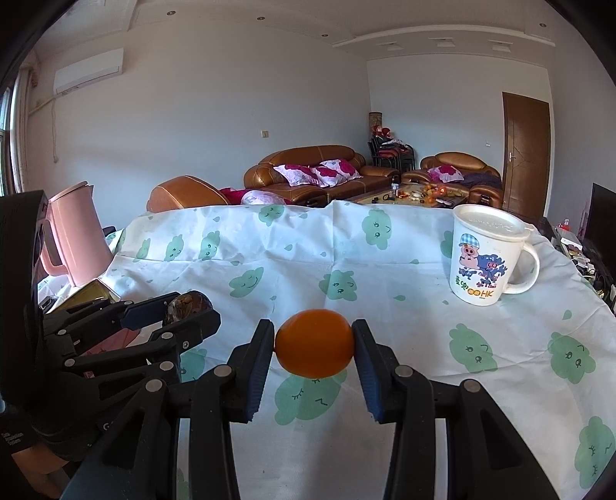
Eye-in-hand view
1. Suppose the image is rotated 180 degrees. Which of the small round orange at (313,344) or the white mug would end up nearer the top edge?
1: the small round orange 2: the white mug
1
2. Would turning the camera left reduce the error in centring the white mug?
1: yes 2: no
2
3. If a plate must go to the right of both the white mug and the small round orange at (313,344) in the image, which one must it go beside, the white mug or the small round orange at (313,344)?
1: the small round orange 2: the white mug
2
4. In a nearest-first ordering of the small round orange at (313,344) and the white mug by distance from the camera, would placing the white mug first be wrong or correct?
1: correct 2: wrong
2
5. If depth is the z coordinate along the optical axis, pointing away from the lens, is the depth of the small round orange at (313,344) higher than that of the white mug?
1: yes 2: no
2
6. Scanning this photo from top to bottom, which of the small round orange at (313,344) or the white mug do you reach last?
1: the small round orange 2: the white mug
1
